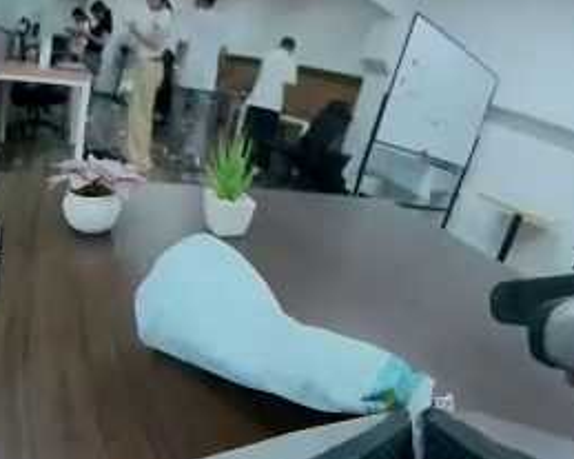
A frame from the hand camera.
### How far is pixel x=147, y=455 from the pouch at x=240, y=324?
9.4 cm.

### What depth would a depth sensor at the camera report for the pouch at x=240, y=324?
21.8 cm.

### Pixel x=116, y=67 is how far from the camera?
620.5 cm.

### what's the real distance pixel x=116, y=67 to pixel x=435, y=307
747.5 cm.

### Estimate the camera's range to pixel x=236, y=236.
45.4 cm.

